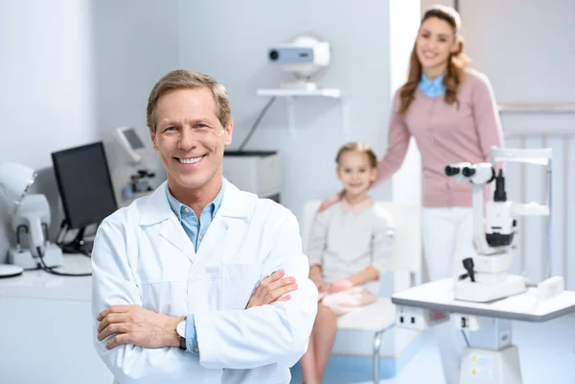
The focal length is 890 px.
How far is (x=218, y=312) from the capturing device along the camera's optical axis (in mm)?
1575

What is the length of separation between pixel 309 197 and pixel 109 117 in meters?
1.00

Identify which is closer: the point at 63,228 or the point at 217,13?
the point at 63,228

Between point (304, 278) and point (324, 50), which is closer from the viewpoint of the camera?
point (304, 278)

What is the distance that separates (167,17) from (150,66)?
0.88 ft

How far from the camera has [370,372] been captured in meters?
3.93

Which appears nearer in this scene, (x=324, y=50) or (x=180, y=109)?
(x=180, y=109)

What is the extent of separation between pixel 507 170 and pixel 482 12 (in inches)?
34.5

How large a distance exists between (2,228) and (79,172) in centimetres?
36

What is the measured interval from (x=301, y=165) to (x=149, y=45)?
2.90 ft

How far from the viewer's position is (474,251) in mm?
3209

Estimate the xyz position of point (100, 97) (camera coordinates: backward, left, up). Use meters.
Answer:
(-3.70, 0.78, 0.39)

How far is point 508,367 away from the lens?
2.82 m

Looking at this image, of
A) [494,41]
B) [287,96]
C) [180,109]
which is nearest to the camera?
[180,109]

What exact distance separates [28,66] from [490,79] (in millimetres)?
2655

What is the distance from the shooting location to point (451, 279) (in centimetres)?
301

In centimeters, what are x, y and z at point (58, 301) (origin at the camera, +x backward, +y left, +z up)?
(-271, 70, -34)

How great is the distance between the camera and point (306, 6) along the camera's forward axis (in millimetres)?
4023

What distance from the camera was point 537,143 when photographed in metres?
4.75

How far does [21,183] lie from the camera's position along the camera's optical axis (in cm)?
288

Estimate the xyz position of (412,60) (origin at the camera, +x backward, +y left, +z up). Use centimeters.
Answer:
(-335, -47, 49)

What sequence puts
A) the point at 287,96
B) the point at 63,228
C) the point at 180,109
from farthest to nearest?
the point at 287,96 → the point at 63,228 → the point at 180,109

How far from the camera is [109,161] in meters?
3.68
